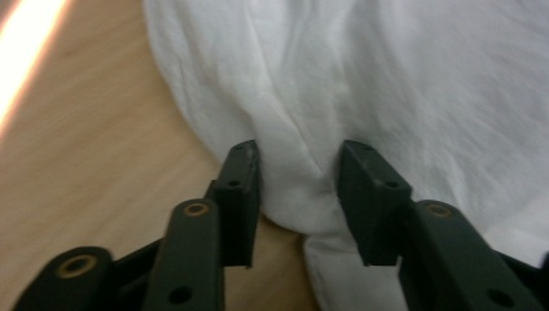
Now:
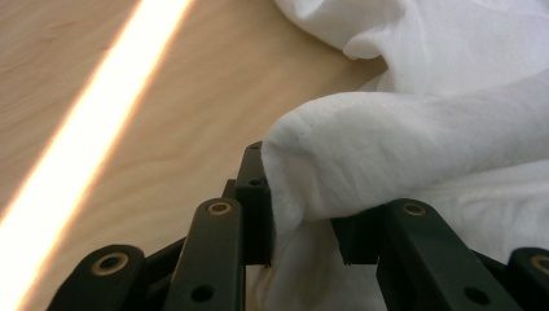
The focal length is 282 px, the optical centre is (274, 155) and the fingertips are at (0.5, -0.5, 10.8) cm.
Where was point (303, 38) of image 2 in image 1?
[193, 144]
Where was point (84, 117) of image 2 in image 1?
out of view
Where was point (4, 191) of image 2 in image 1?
out of view
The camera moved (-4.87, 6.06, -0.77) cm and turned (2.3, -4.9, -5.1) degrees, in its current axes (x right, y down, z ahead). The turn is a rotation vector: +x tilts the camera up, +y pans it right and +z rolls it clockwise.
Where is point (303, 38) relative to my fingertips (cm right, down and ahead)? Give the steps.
Same point in image 1: (193, 144)
Lens distortion: small
With the camera's turn undone = (193, 144) rotated by (-2.3, 4.9, 5.1) degrees = (219, 149)
Disparity in y = 149 − 38 = 111 px
Pixels from centre = 149 − 155 = -6 px
Depth = (focal length × move down − pixels from centre × move ahead) / disparity = (282 × 6.06 − (-6) × (-0.77)) / 111 = (1708.92 − 4.62) / 111 = 1704.3 / 111 = 15.4 cm
Right of the camera = (x − centre x) × depth / focal length = (303 − 274) × 15.4 / 282 = 1.6 cm
Down from the camera = (y − centre y) × depth / focal length = (38 − 155) × 15.4 / 282 = -6.4 cm
From the fingertips = (right, down, depth) − fingertips = (1.6, -6.4, 15.4) − (0.5, -0.5, 10.8) = (1.1, -5.9, 4.6) cm
Would the fingertips close on that exact spot? no
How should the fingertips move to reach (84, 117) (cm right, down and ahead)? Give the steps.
Same point in image 1: out of view, so can't triangulate
Depth by eye ≈ 16.7 cm
Right of the camera ≈ -11.4 cm
Down from the camera ≈ -2.3 cm
From the fingertips = (right, down, depth) − fingertips = (-11.4, -2.3, 16.7) − (0.5, -0.5, 10.8) = (-11.9, -1.8, 5.9) cm
Would the fingertips close on that exact spot? no
